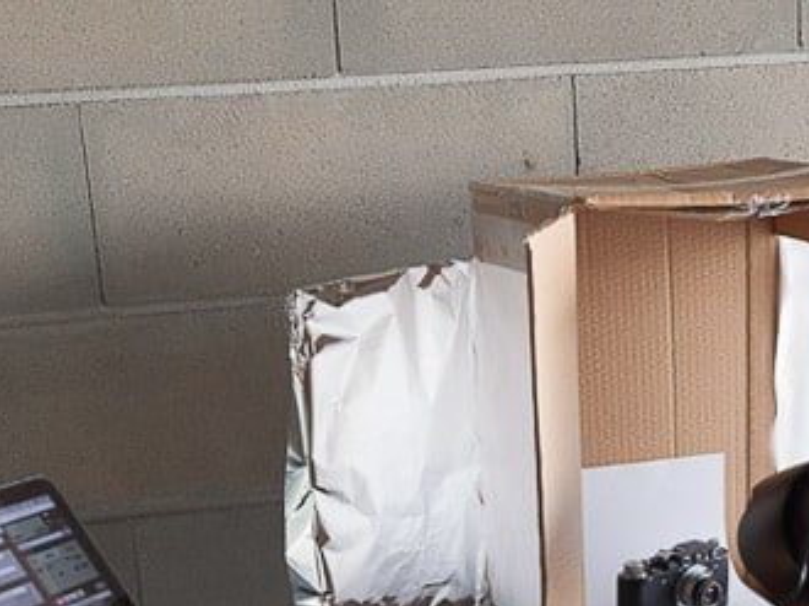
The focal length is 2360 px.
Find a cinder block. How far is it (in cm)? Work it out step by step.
Location: (305, 182)
Edge pixels: (99, 217), (569, 133)
Size in pixels = √((569 - 99)² + (217 - 133)²) = 477 px
True size ≈ 40.1 cm
Depth = focal length · true size / size in pixels = 2360 · 40.1 / 477 = 198.4 cm
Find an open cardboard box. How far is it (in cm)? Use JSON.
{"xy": [660, 386], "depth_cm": 181.9}
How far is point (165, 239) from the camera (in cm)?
196.3
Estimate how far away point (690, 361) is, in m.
1.823
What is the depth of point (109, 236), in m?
1.950
